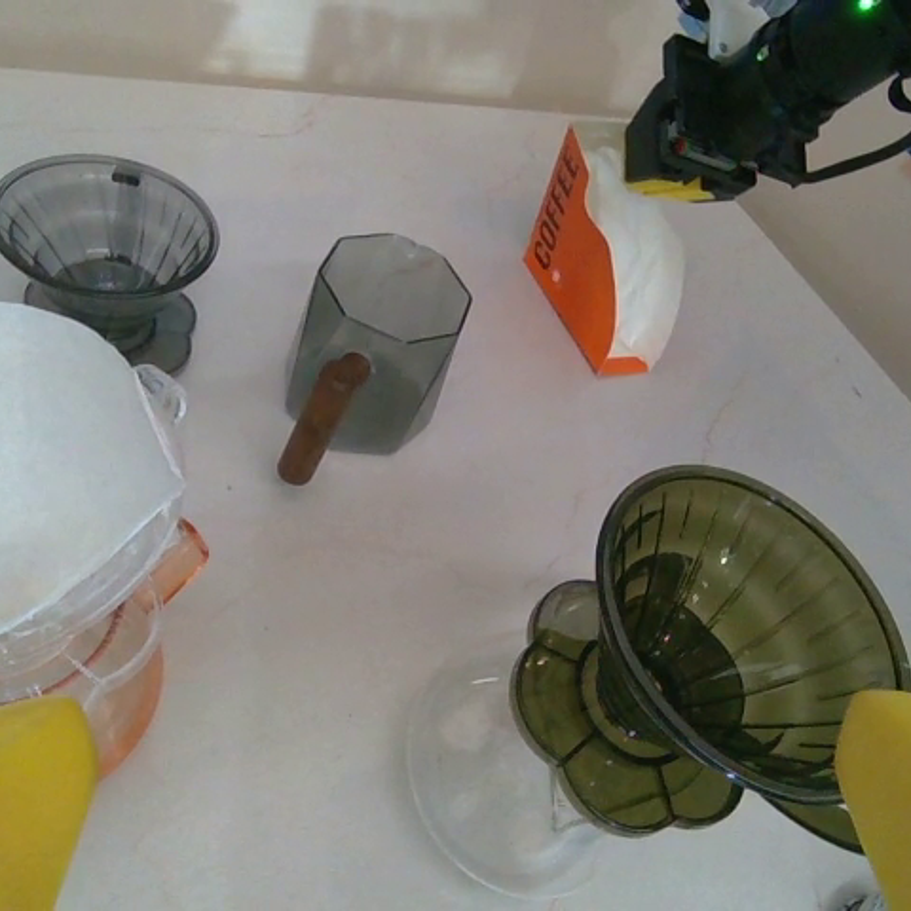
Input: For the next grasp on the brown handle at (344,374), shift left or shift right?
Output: left
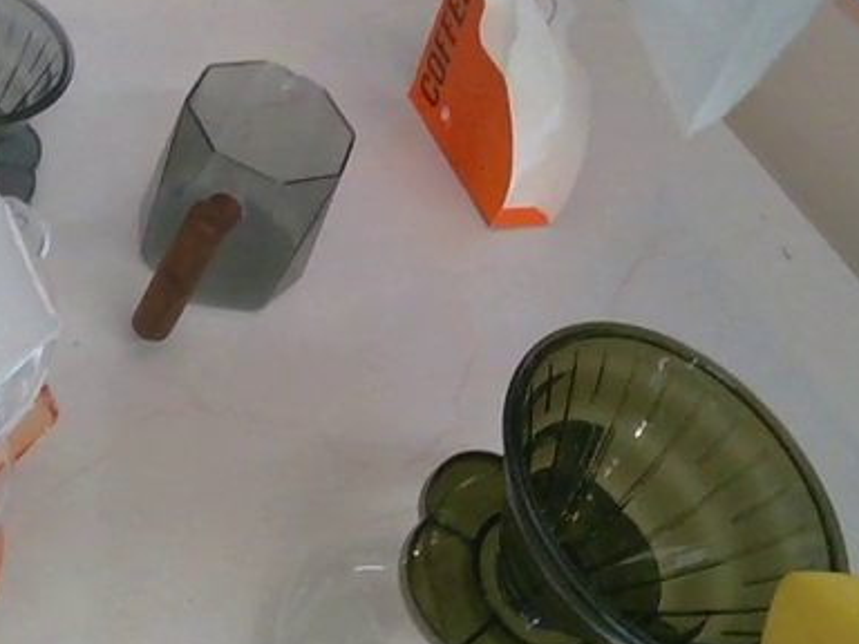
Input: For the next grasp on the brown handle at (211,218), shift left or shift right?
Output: left
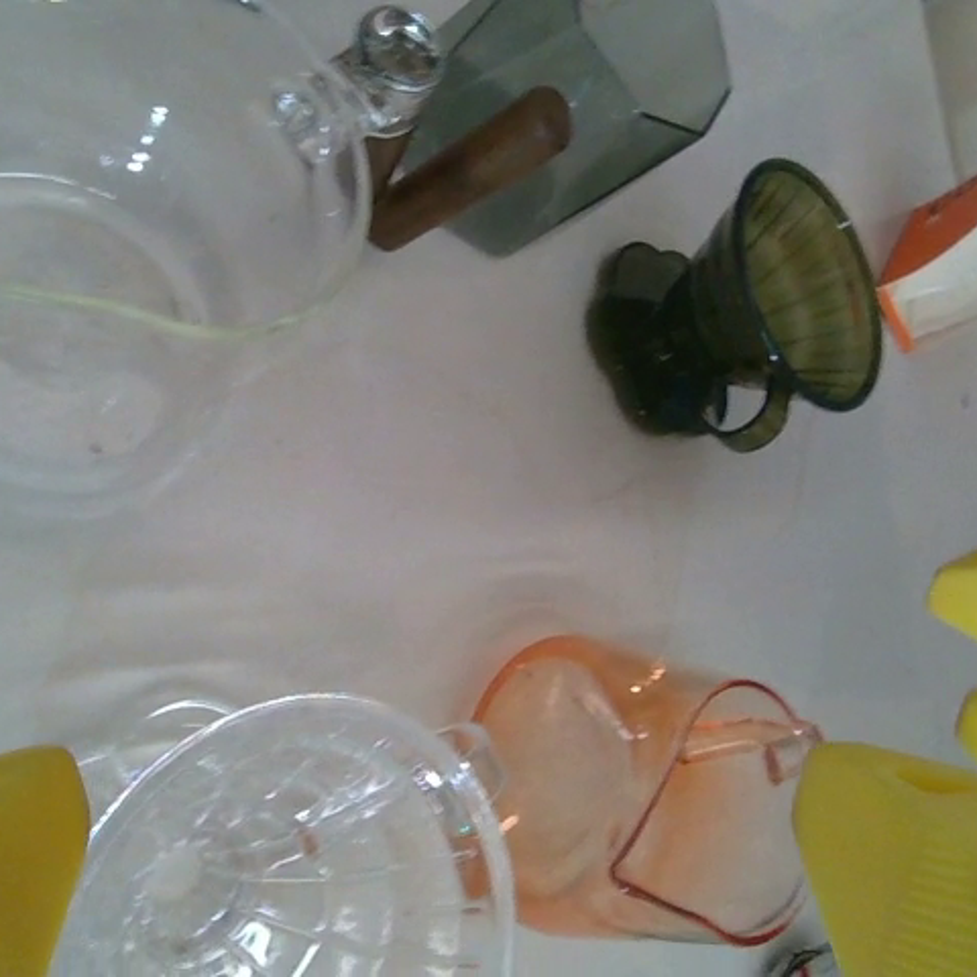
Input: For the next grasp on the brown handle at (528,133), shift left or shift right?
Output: right
